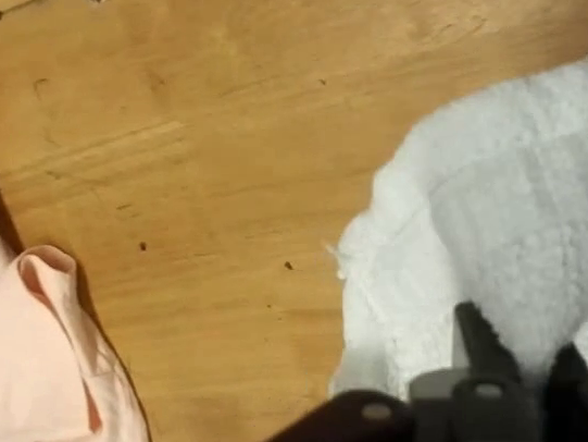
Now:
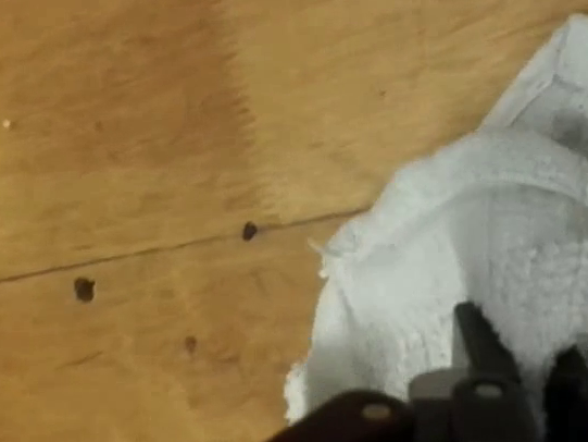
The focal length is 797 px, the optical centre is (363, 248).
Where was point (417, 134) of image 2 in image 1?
out of view
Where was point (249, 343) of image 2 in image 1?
out of view
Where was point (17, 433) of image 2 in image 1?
[291, 49]
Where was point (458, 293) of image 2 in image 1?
moved
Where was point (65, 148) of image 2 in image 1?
out of view
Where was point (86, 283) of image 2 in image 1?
out of view
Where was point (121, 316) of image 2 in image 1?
out of view
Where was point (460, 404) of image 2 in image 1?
on the gripper
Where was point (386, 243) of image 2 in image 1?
moved
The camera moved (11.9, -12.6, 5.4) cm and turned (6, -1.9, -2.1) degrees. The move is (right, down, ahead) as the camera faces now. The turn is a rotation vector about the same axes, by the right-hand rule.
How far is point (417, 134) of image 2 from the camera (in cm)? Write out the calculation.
Match in image 1: out of view, so can't triangulate
Depth: about 21.1 cm
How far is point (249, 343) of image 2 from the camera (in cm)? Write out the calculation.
Match in image 1: out of view, so can't triangulate
Depth: about 25.2 cm
